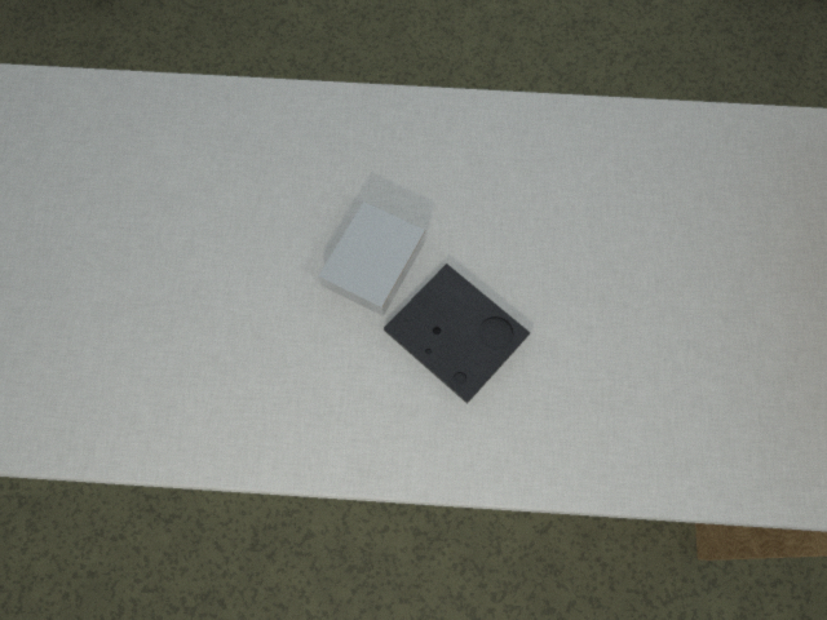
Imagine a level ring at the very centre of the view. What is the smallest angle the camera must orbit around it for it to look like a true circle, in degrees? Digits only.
20
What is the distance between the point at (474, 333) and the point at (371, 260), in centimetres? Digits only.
14
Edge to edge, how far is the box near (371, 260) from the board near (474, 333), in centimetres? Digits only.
1
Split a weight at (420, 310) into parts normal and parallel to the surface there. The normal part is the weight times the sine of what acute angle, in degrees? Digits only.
90
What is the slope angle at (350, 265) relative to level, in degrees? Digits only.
0
